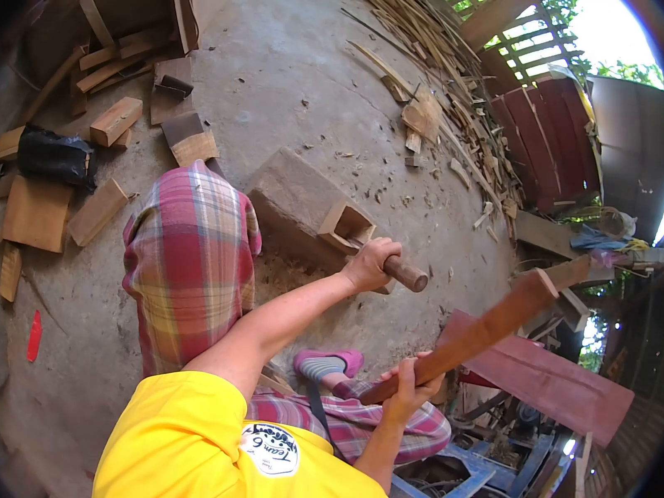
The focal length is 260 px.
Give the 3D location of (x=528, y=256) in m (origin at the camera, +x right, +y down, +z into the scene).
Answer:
(1.767, 0.055, 1.787)

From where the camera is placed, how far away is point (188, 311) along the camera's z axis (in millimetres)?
182

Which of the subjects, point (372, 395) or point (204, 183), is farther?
point (372, 395)

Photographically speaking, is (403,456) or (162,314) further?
(403,456)

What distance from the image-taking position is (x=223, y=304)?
0.705 ft

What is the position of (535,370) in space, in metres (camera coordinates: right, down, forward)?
(0.779, 0.448, 0.647)

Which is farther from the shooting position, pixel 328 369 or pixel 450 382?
pixel 450 382

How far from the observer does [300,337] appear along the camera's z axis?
0.71m

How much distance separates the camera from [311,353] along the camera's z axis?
2.326 ft

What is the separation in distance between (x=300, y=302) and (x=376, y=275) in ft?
0.49

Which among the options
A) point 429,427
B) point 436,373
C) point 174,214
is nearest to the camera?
point 174,214

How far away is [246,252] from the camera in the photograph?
219mm

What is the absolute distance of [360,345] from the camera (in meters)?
0.82

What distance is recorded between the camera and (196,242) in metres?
0.17

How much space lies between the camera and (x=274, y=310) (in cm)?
32.0

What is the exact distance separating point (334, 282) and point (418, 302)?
27.55 inches

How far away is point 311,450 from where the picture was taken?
0.677ft

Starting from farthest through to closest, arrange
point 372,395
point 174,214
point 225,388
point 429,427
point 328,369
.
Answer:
point 328,369 → point 429,427 → point 372,395 → point 225,388 → point 174,214

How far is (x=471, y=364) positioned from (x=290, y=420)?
0.92 m

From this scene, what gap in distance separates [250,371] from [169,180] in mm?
193

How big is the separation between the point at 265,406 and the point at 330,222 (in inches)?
16.05

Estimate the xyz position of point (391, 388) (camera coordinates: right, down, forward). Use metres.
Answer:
(0.092, 0.209, 0.333)

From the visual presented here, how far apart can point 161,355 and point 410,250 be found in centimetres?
91.4
